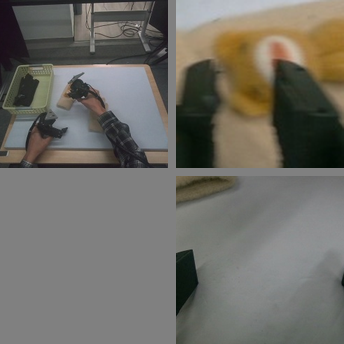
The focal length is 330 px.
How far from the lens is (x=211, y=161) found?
82 mm

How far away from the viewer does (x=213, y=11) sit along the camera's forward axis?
7.17 inches

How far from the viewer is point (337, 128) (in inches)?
3.10

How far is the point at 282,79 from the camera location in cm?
9.4

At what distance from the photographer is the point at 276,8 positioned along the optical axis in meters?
0.186

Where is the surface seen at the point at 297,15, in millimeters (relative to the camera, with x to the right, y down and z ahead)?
(20, -37, 181)

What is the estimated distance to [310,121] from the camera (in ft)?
0.254

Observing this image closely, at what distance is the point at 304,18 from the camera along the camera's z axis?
0.180 m

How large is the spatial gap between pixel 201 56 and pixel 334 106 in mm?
97

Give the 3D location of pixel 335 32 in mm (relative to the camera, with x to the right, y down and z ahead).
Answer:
(37, -26, 171)

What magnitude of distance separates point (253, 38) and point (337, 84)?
47 millimetres

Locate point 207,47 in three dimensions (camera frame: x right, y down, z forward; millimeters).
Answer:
(-27, -19, 166)

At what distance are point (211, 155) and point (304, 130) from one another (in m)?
0.023

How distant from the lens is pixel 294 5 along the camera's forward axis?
0.618ft

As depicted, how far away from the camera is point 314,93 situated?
0.285 feet
